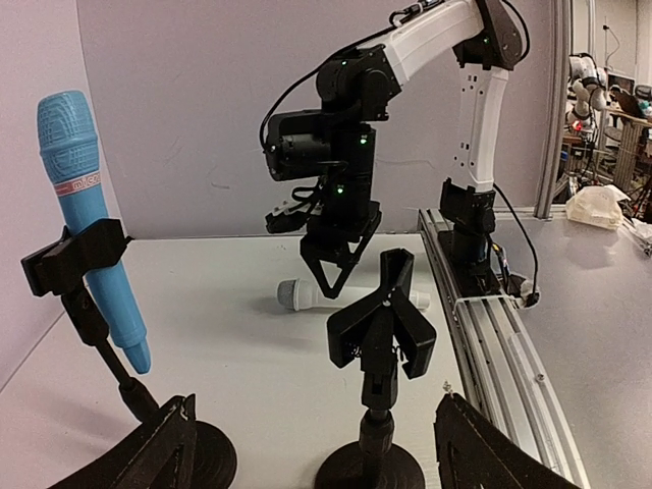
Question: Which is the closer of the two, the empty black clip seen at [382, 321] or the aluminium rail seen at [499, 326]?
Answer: empty black clip

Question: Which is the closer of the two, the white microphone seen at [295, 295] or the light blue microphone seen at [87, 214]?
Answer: light blue microphone

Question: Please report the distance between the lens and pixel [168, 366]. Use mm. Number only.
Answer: 447

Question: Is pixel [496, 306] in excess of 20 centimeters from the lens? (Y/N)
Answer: Y

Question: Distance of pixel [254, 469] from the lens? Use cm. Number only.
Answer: 31.1

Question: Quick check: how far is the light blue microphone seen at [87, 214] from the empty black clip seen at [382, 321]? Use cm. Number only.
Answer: 20.6

